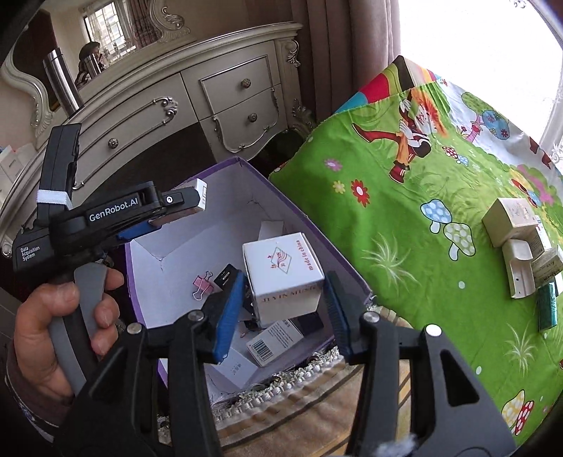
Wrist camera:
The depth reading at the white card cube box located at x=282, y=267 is 10.6 cm.
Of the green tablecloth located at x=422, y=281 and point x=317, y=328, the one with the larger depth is point x=317, y=328.
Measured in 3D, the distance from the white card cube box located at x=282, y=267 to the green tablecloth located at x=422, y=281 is 18.3 cm.
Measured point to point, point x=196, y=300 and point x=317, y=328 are 20.2 cm apart.
